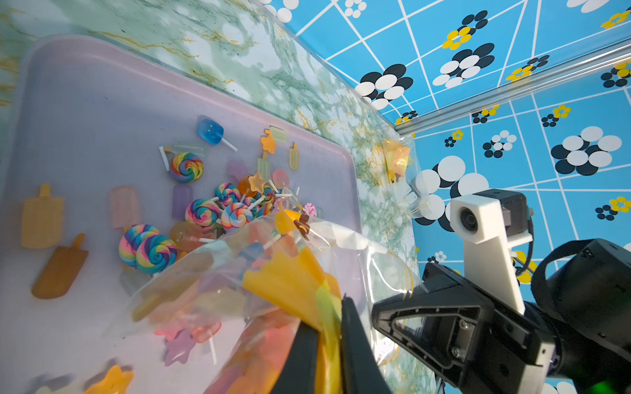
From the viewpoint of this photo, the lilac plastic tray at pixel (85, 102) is 0.156 m away.
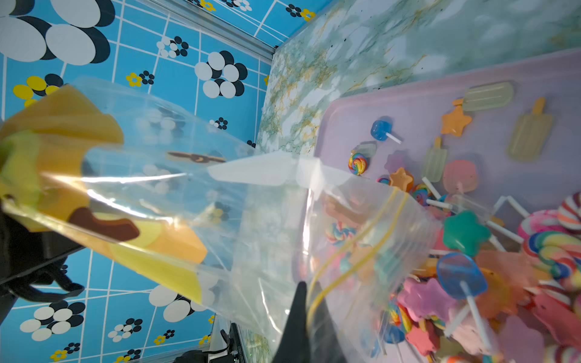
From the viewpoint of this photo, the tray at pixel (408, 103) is 0.204 m away.
